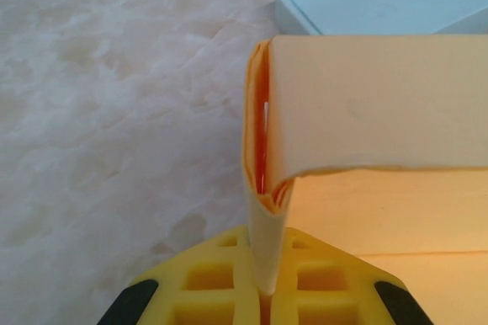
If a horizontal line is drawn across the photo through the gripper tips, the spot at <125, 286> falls below it.
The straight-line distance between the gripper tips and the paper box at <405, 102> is 0.05 m.
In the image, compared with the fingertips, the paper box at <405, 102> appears higher.
